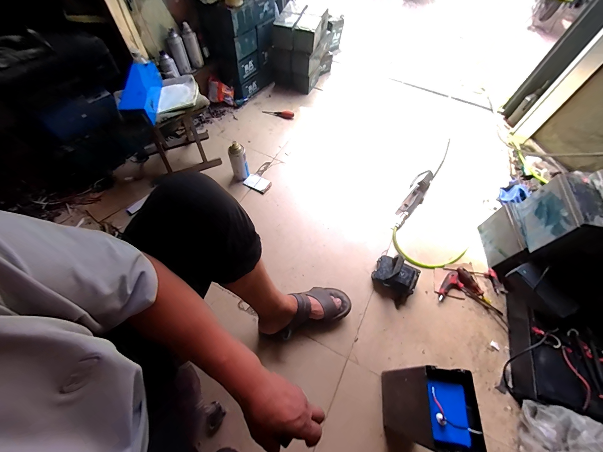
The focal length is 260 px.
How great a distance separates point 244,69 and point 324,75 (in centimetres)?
53.9

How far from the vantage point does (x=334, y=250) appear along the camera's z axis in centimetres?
95.2

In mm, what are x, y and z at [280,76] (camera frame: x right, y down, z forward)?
(-115, -835, 1441)

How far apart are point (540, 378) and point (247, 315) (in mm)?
836

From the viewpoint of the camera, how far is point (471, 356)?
2.607ft

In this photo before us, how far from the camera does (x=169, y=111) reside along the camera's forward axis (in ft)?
2.821

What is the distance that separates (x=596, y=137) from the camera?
39.70 inches

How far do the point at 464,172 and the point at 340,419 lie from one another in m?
1.122

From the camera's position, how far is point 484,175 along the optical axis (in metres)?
1.185

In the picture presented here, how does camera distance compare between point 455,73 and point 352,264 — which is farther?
point 455,73

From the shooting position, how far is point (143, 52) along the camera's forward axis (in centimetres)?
104.1

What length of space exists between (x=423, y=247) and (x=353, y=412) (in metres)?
0.602

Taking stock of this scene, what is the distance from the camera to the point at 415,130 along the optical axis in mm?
1339

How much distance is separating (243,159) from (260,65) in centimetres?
67.8

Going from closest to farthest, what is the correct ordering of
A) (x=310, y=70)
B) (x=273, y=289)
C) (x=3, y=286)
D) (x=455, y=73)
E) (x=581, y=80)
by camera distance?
(x=3, y=286) < (x=273, y=289) < (x=581, y=80) < (x=310, y=70) < (x=455, y=73)

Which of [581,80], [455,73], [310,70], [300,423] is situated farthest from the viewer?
[455,73]

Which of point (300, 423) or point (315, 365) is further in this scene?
point (315, 365)

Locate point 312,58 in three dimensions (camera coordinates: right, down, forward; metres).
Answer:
(0.058, -0.872, 1.343)

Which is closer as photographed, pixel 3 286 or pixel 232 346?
pixel 3 286

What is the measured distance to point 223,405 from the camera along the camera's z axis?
710mm

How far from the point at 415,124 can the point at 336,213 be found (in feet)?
2.421

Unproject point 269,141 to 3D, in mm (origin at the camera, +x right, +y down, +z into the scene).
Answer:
(-155, -410, 1253)

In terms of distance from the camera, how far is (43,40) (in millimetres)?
766
